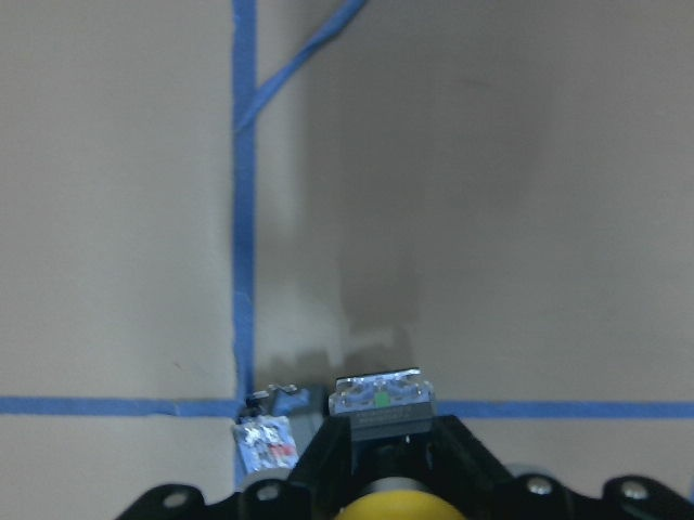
viewer distance to pixel (x=111, y=408)	26.3 cm
pixel (x=428, y=170) depth (from camera)	24.0 cm
measured depth of pixel (x=470, y=131)	23.6 cm
pixel (x=223, y=401) depth (from camera)	25.9 cm
